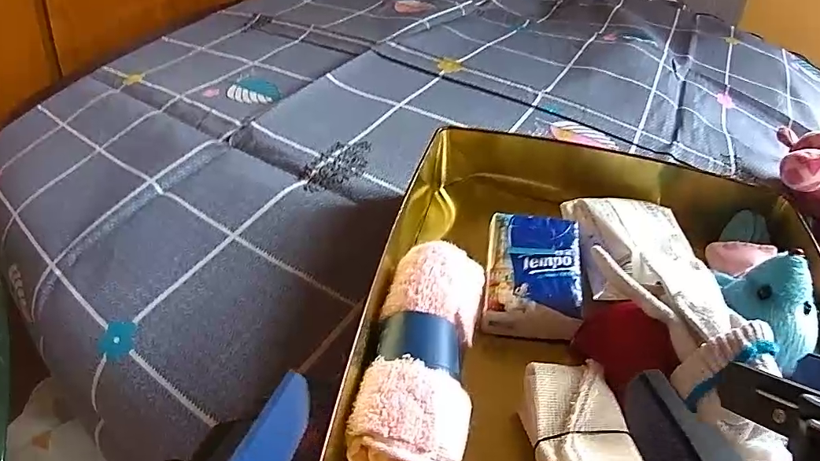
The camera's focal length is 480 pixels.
If the items were listed from top to bottom as they appear in the image, would the blue tissue pack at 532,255 come after the red plush at 619,337?
no
Coming at the teal plush at 777,290 from the side opposite the red plush at 619,337: is that the right or left in the camera image?
right
Suppose a fan blew on the red plush at 619,337 from the side that faces away from the centre of the picture. Which way would it get pushed, left or right?
left
Which side of the teal plush at 777,290 is the blue tissue pack on, left or right?
left
